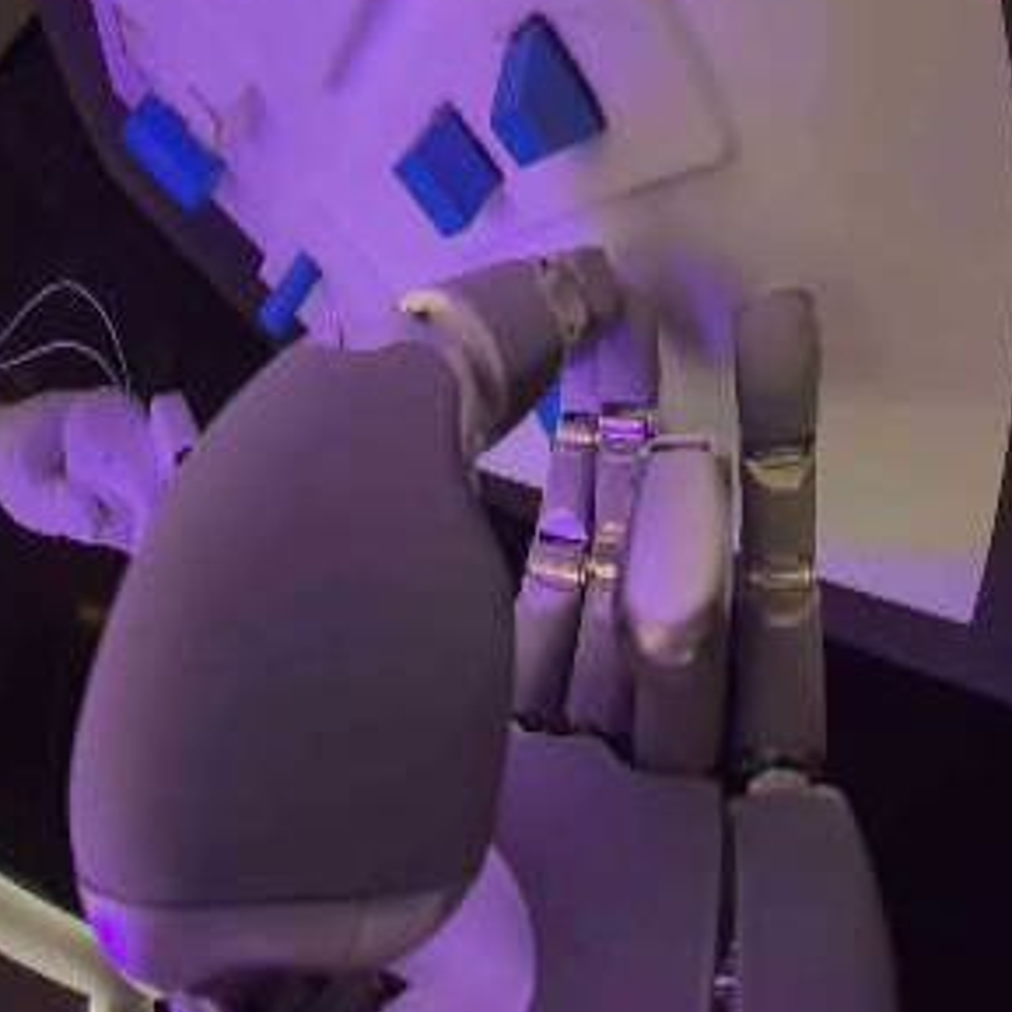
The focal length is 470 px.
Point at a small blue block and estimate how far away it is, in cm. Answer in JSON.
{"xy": [541, 103], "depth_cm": 8.0}
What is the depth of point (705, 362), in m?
0.131
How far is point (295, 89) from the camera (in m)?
0.150
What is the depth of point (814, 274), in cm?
8.6
